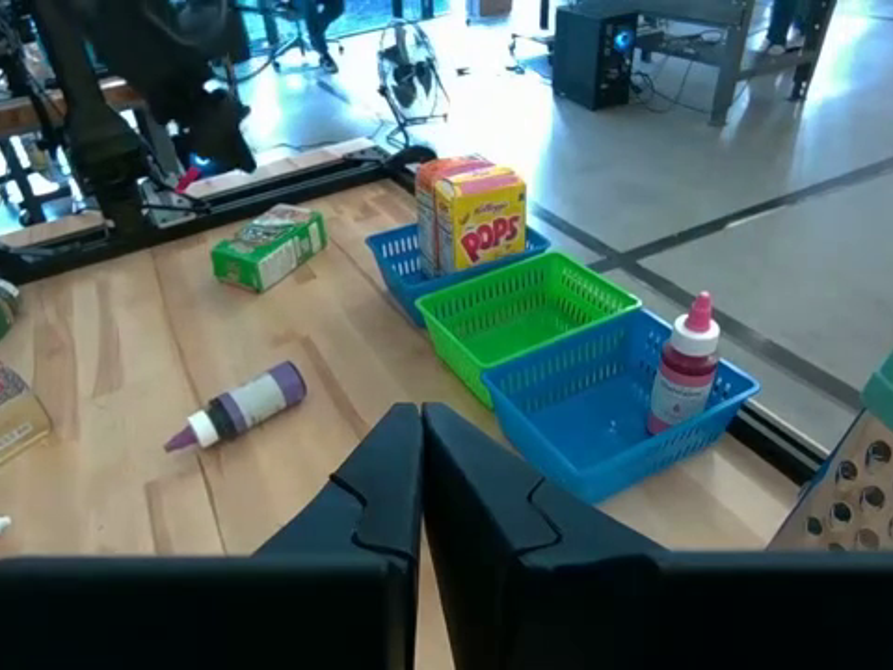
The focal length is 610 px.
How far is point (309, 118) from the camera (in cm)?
357.9
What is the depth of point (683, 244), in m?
2.190
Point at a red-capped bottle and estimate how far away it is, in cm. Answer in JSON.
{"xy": [683, 382], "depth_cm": 39.7}
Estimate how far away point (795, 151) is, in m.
2.672
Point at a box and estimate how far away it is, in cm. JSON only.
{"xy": [278, 241], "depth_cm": 67.2}
